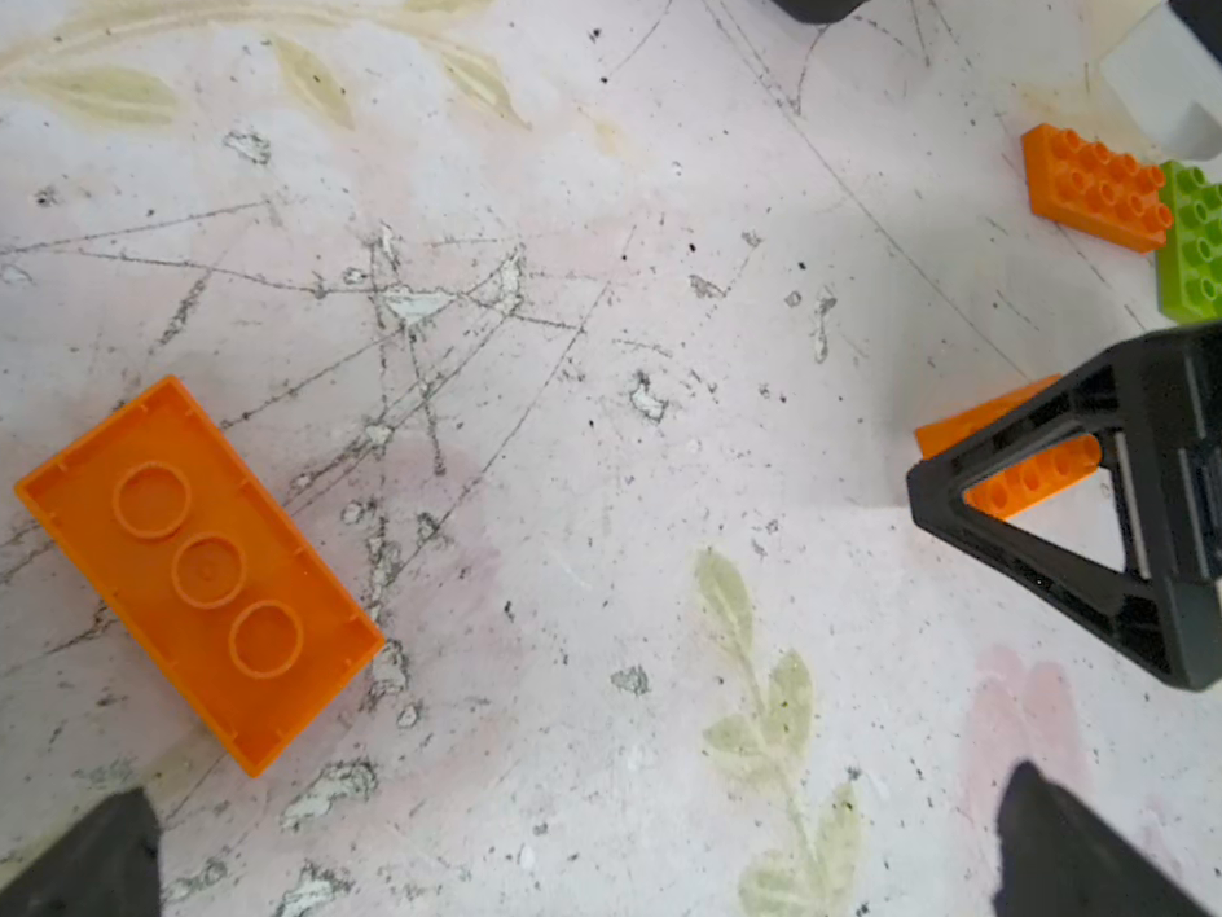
Quick one: depth of the orange brick at (149, 501)?
0.158 m.
Next: overall length of the orange brick at (149, 501).
Probably 0.064 m.
